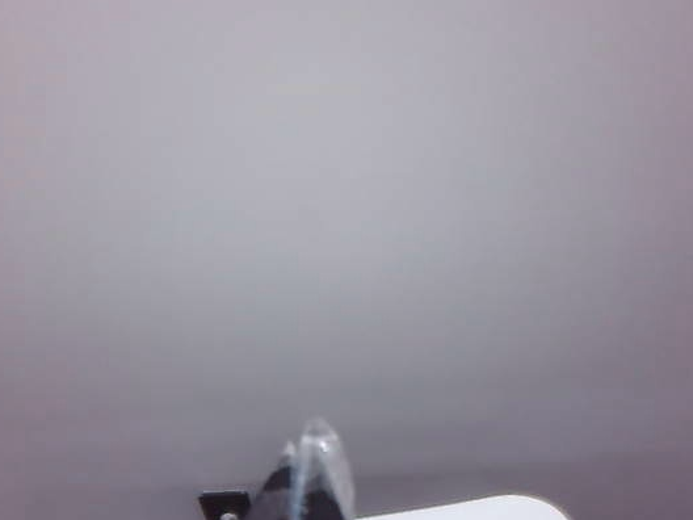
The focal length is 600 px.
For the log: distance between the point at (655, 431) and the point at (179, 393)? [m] 0.698 metres
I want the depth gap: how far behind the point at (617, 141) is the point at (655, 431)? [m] 0.148 metres
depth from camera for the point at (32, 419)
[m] 1.013 metres
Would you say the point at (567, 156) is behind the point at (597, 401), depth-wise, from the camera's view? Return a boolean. False
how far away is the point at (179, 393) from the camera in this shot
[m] 0.944 metres
